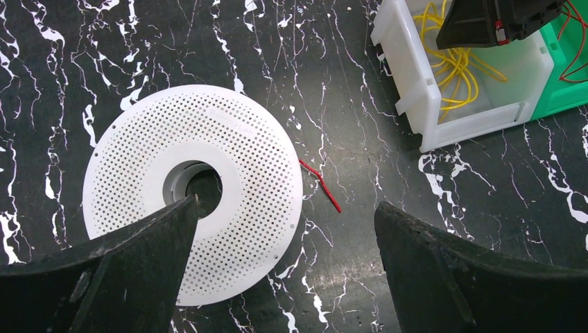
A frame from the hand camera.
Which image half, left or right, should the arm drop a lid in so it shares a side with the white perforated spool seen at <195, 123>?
Left
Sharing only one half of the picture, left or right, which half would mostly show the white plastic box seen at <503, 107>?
Right
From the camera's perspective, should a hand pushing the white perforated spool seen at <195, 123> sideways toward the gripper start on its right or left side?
Left
